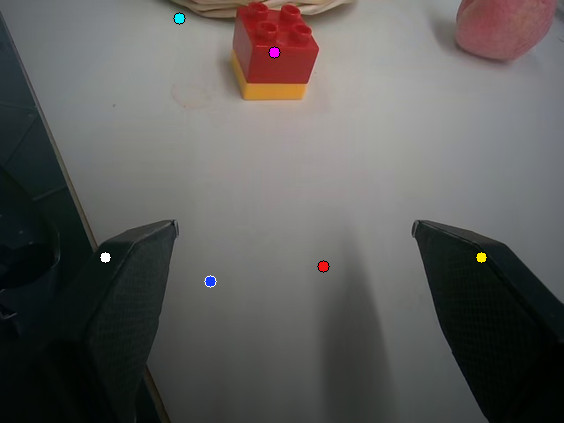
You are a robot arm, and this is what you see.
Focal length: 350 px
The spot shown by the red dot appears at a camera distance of 0.132 metres.
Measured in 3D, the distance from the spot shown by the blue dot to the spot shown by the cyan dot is 0.178 metres.
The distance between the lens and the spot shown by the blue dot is 0.119 metres.
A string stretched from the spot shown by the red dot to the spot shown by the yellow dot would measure 0.067 metres.
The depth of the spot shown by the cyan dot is 0.215 metres.
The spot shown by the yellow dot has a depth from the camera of 0.071 metres.
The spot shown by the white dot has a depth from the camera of 0.069 metres.
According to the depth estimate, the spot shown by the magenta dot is 0.164 metres from the camera.
